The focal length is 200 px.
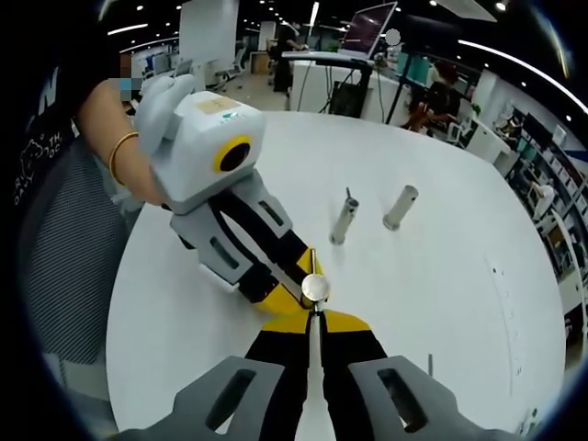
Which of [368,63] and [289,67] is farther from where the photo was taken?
[289,67]

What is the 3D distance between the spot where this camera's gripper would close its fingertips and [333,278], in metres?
0.08

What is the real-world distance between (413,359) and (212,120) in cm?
26.0

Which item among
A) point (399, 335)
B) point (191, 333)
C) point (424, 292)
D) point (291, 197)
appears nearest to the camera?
point (191, 333)

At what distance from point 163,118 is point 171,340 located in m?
0.19

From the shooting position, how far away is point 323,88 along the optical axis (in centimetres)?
154.4

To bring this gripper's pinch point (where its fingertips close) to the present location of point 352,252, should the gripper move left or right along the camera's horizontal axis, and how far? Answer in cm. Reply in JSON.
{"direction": "right", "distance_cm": 4.9}

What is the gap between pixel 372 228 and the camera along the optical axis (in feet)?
0.80

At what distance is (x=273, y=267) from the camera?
197 mm

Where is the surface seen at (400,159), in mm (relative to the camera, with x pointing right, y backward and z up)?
(204, -373, 140)

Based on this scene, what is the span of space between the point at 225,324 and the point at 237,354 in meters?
0.03

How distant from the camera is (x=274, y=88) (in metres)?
2.97

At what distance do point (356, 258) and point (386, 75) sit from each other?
2.25m

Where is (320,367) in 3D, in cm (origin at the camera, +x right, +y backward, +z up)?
(1.2, -14.0, -12.9)

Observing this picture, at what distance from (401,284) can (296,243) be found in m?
0.14

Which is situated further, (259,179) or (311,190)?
(311,190)

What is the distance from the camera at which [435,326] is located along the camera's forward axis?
0.17 metres

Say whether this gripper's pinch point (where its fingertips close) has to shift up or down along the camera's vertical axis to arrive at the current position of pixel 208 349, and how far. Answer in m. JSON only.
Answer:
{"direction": "down", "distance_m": 0.055}

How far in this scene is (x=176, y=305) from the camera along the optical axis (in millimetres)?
154

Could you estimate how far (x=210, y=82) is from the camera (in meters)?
2.64

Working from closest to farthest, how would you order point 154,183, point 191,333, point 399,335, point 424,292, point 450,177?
point 154,183 → point 191,333 → point 399,335 → point 424,292 → point 450,177

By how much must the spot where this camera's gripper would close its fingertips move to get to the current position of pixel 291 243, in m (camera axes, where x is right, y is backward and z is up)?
(-0.016, -0.032, 0.046)

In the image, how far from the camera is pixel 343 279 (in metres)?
0.20

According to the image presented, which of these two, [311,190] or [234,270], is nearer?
[234,270]

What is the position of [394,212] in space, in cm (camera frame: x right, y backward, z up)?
(11.3, -23.3, 1.4)

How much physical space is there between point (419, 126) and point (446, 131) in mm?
409

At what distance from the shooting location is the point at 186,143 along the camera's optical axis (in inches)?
3.11
